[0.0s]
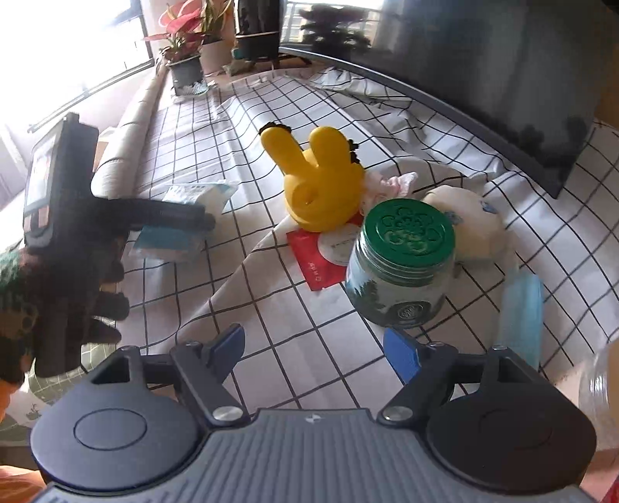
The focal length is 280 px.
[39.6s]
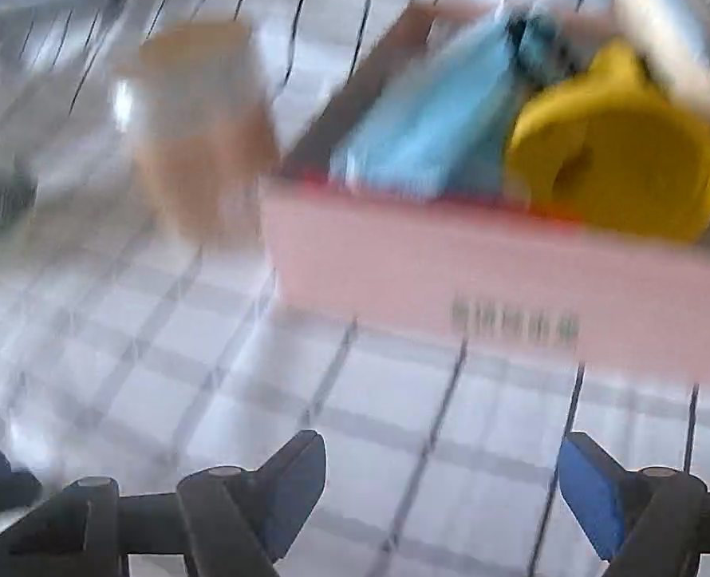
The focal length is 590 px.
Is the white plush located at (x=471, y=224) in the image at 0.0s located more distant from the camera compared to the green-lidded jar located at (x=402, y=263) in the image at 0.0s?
Yes
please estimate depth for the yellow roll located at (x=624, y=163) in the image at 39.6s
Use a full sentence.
Judging by eye, the yellow roll located at (x=624, y=163) in the image at 39.6s is 22.6 centimeters from the camera.
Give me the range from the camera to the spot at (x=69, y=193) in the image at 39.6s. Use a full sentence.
The depth at the spot at (x=69, y=193) in the image at 39.6s is 35.5 centimeters.
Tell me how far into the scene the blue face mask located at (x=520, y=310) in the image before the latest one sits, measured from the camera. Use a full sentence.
Looking through the camera, the blue face mask located at (x=520, y=310) in the image before the latest one is about 20.3 centimeters away.
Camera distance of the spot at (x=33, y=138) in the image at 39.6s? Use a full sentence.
The spot at (x=33, y=138) in the image at 39.6s appears at a camera distance of 41.9 centimeters.
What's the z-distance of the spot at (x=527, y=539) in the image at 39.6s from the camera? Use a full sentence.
The estimated depth of the spot at (x=527, y=539) in the image at 39.6s from the camera is 18.1 centimeters.
